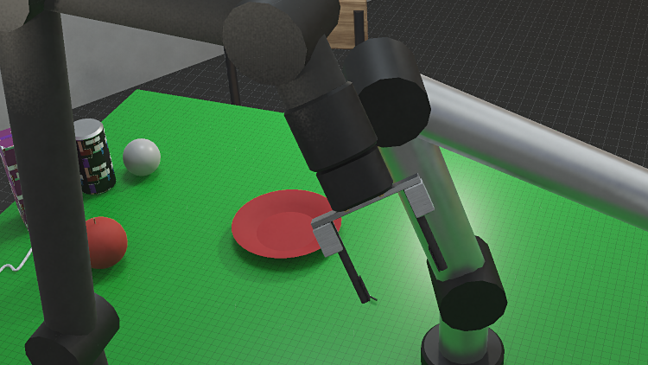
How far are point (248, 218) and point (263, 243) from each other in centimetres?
6.2

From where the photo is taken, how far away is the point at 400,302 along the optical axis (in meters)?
1.296

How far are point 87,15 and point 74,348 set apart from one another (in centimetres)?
42.6

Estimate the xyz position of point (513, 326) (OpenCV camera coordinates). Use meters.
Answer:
(0.264, 0.201, 1.244)

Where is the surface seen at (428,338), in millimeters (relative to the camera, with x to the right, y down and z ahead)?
(140, 208, 1186)

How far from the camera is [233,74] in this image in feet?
8.474

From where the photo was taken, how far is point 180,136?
5.577 feet

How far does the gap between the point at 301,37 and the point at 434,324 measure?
0.635m

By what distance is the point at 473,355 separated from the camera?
1139mm

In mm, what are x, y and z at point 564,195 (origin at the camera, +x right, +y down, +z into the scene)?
(257, 13, 955)

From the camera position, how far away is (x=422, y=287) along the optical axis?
131.9cm

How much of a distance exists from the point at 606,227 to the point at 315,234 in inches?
29.55

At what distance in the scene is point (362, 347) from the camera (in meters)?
1.228

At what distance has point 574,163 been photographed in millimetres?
932

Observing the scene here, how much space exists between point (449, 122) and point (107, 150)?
79.7 centimetres

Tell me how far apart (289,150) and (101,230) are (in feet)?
1.372

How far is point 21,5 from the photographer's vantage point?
73.7 centimetres

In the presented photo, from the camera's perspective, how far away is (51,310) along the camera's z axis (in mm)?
997
